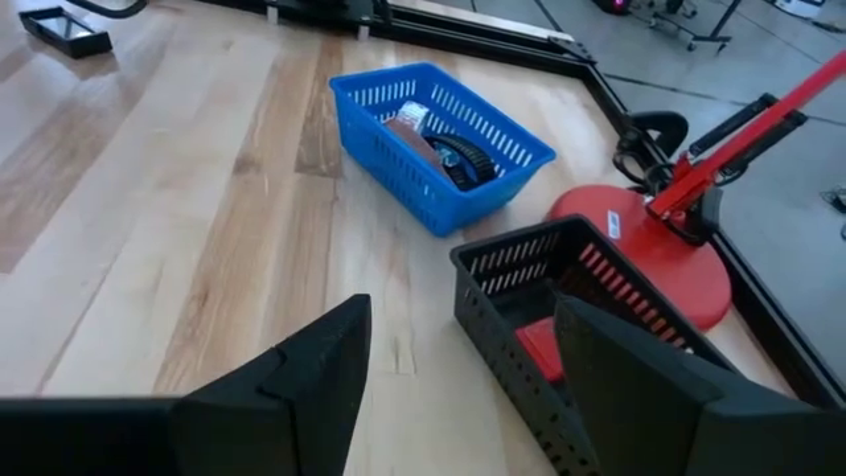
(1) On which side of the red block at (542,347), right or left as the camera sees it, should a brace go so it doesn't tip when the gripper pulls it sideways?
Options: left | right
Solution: left
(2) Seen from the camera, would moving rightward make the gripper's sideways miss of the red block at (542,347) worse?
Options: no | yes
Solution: no
